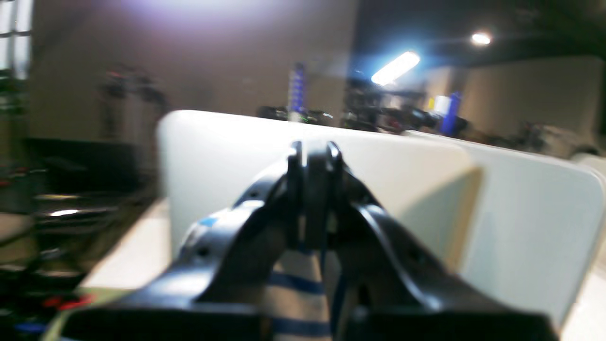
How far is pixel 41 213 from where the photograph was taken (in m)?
0.711

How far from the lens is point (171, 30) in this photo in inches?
94.16

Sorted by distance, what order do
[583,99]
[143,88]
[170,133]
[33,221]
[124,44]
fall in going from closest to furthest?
[170,133] → [33,221] → [143,88] → [124,44] → [583,99]

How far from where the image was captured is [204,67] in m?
2.534

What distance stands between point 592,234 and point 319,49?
9.116 ft

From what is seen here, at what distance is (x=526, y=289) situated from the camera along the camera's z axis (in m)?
0.563

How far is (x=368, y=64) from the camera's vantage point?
2.978 m

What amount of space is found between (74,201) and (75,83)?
2.191 metres

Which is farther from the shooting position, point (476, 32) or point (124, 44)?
point (476, 32)

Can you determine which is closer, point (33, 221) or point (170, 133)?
point (170, 133)

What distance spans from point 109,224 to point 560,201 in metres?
1.176

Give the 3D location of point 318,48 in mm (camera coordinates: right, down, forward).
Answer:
(115, -1355, 2788)

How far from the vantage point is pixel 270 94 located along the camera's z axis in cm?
275.4

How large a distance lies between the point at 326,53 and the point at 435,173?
8.322 feet

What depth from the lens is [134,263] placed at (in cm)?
74.5

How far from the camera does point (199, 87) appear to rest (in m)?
2.563

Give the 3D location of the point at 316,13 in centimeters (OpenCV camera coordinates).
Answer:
(9.7, -168.6, 270.8)

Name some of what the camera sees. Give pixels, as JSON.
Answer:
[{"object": "striped t-shirt", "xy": [294, 284]}]
